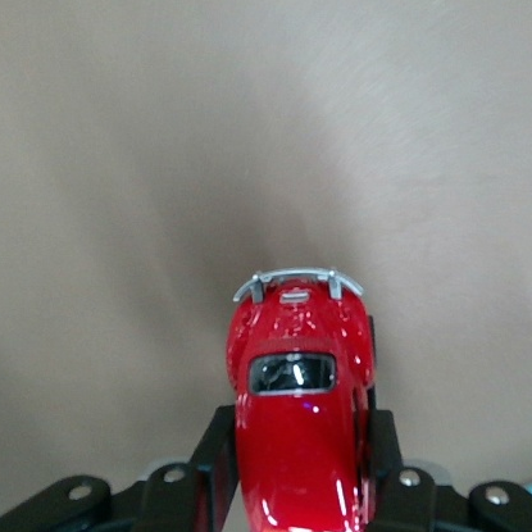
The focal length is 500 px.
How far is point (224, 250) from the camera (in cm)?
23.0
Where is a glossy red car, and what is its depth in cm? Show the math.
Position in the image: (301, 336)
Edges: (236, 416), (367, 416)
Apparent size = 367 - 236 = 131 px
True size ~ 3.8 cm
Depth = focal length * true size / apparent size = 500 * 3.8 / 131 = 14.5 cm
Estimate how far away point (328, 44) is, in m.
0.21
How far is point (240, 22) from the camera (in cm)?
21.0
